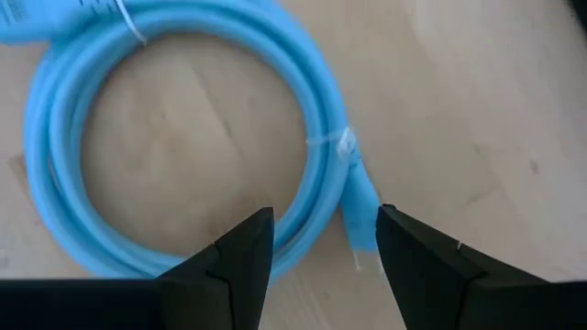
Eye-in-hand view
**Identify whether the smooth teal plug at pixel (35, 19) is left or right of the gripper in the image. Tell me briefly.**
Left, that's it.

**How far must the end effector move forward until its tips are level with the smooth teal plug at pixel (35, 19)? Tell me briefly.**
Still 20 millimetres.

